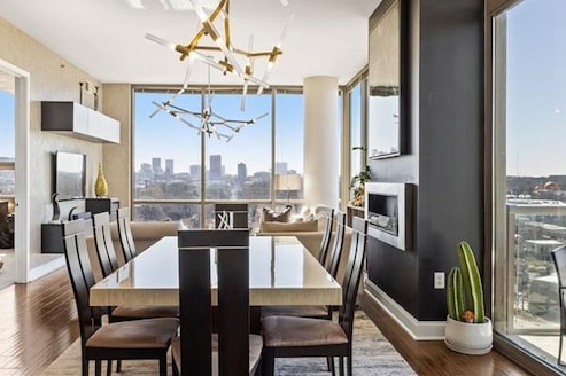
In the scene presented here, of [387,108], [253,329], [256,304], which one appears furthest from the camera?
[387,108]

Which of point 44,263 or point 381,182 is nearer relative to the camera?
point 381,182

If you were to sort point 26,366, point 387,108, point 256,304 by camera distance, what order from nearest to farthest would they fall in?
point 256,304 < point 26,366 < point 387,108

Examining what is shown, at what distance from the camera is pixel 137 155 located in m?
9.41

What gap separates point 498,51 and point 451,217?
131cm

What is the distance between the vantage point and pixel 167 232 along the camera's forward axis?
4579 mm

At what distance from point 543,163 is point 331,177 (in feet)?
17.8

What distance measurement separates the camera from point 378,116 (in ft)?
16.1

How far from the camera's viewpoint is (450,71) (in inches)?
148

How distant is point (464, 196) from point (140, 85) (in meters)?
7.30

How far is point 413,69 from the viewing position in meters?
3.90

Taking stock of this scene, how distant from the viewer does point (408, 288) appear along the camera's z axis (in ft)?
13.0

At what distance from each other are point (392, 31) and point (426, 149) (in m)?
1.25

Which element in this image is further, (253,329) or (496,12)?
(496,12)

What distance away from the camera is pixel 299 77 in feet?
27.8

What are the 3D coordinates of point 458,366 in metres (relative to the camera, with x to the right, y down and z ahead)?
(1.16, 1.18, 3.14)

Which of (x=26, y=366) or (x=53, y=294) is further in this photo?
(x=53, y=294)

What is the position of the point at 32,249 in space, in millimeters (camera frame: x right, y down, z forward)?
(-3133, 770, 6158)

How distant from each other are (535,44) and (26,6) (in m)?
4.75

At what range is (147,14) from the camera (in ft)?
17.1

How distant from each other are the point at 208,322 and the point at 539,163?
2.41 metres

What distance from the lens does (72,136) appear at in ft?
24.8

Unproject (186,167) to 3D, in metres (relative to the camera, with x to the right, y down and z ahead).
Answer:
(-1.86, -0.39, 9.41)
